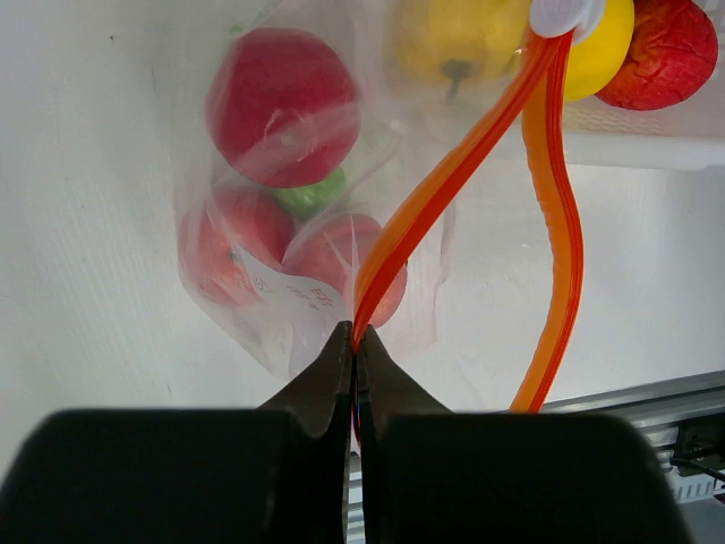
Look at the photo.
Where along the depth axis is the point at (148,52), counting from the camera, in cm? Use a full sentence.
The camera sees the point at (148,52) at a depth of 28.4 cm.
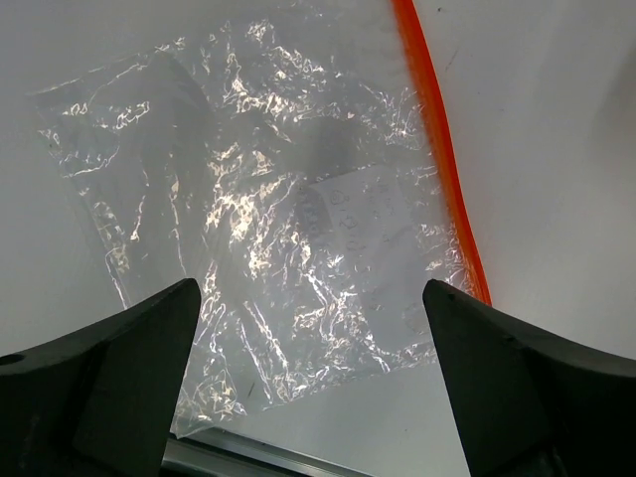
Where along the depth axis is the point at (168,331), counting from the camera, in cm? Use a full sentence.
The camera sees the point at (168,331) at a depth of 11.8 cm.
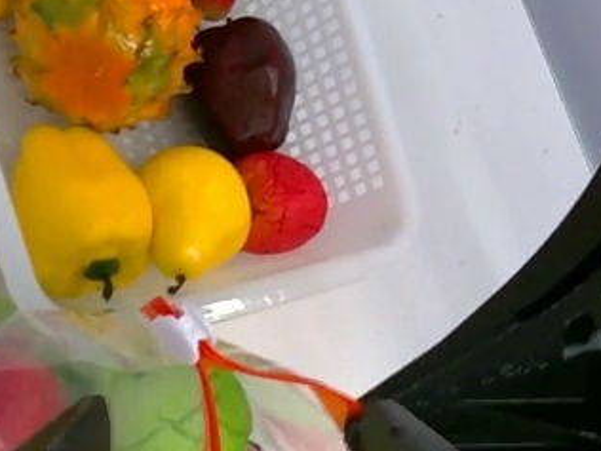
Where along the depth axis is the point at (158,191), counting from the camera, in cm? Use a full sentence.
The camera sees the point at (158,191) at a depth of 41.1 cm.
